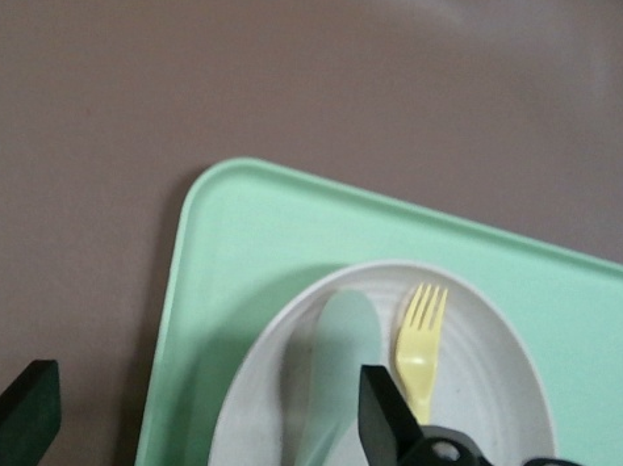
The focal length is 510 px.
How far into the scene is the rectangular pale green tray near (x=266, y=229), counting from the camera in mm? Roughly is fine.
260 mm
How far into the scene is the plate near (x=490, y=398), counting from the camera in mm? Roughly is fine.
274 mm
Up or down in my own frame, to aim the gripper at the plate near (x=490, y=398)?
down
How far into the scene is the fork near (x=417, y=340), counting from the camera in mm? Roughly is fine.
265 mm
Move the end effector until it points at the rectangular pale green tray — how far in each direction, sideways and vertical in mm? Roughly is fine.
22 mm right / 40 mm up
